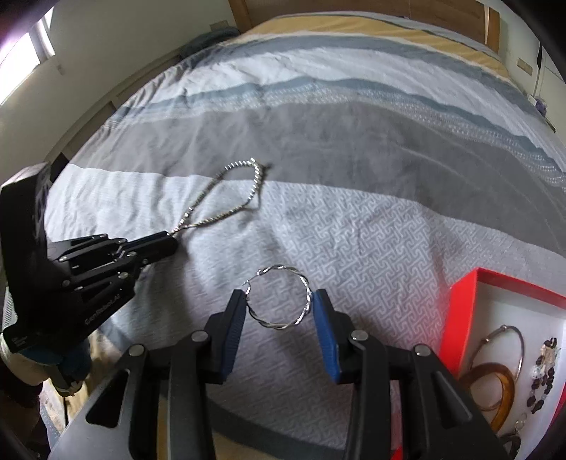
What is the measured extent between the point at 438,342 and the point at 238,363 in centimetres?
13.2

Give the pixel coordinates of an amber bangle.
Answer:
(495, 389)

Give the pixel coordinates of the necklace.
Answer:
(226, 201)

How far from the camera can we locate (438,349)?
9.9 cm

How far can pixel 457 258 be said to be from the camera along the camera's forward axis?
0.123 metres

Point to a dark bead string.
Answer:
[545,375]

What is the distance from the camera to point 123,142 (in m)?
0.352

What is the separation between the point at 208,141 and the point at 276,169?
0.419 feet

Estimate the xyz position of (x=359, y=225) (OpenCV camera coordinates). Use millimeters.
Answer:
(58, -10, 151)

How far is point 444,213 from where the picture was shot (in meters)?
0.140

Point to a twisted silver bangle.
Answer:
(279, 302)

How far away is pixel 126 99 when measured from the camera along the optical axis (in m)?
0.924

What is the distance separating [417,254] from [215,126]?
29.8 centimetres

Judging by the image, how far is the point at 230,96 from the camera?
13.14 inches

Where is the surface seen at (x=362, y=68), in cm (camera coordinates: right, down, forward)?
(16.7, -34.3, 31.4)

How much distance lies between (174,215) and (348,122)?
0.210 metres

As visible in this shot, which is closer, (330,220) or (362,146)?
(330,220)

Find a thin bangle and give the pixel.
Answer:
(506,343)

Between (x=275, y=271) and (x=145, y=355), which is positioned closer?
(x=145, y=355)

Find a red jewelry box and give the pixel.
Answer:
(495, 301)

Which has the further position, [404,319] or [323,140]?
[323,140]

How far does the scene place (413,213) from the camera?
0.470ft

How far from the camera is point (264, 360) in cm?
11.9
